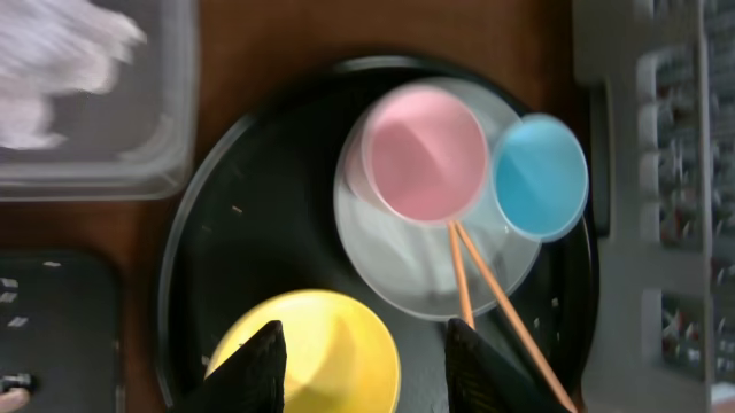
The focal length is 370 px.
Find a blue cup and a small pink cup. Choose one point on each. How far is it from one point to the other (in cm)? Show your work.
Blue cup: pixel (540, 164), depth ≈ 25.5 cm
Small pink cup: pixel (417, 162), depth ≈ 24.5 cm
Difference in the image plane ≈ 8.6 cm
Depth difference = 25.5 − 24.5 = 1.0 cm
Straight-line distance = √(difference in the image plane² + depth difference²) = √(8.6² + 1.0²) = 8.7 cm
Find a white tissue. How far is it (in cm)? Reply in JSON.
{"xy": [67, 39], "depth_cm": 19.9}
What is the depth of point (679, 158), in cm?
29.0
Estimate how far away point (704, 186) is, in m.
0.27
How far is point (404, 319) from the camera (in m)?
0.30
